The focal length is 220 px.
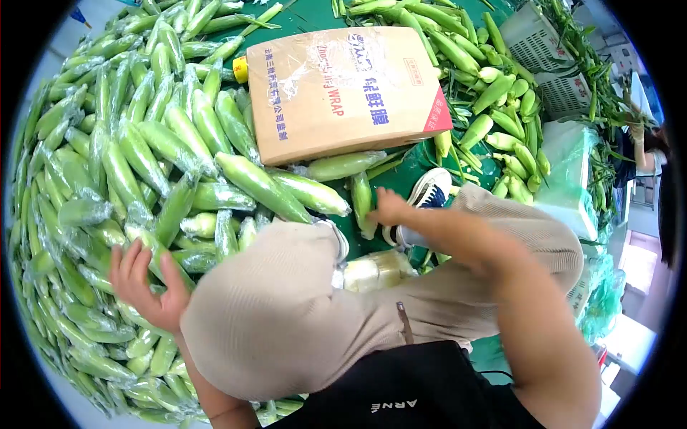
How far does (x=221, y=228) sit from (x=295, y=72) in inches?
13.91

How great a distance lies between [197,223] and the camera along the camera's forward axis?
1.197ft

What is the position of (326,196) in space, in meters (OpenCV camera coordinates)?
(-0.032, -0.039, 0.486)

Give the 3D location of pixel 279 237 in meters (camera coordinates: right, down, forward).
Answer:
(-0.086, 0.032, 0.299)

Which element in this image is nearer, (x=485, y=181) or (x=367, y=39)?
(x=367, y=39)

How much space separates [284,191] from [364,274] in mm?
282

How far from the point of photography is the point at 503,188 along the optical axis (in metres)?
0.633

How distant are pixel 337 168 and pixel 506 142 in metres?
0.656

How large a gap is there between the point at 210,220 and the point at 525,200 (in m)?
1.048

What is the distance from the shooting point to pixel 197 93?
37.2 cm

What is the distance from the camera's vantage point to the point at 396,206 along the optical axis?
45.6 centimetres

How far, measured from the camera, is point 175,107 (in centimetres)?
33.8

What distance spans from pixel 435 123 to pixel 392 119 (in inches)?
4.07

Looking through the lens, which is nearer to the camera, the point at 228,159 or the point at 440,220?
the point at 440,220

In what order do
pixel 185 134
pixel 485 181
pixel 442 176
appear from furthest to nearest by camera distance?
pixel 485 181
pixel 442 176
pixel 185 134

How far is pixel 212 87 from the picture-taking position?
451 mm

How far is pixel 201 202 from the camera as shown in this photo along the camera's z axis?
37.6cm

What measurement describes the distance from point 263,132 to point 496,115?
753mm

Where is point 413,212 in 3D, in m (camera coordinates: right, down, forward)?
(0.140, -0.003, 0.407)

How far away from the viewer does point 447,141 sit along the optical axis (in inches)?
23.46

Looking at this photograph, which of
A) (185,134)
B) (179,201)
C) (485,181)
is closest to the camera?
(179,201)

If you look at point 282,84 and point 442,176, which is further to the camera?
point 442,176

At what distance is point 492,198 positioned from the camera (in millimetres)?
406
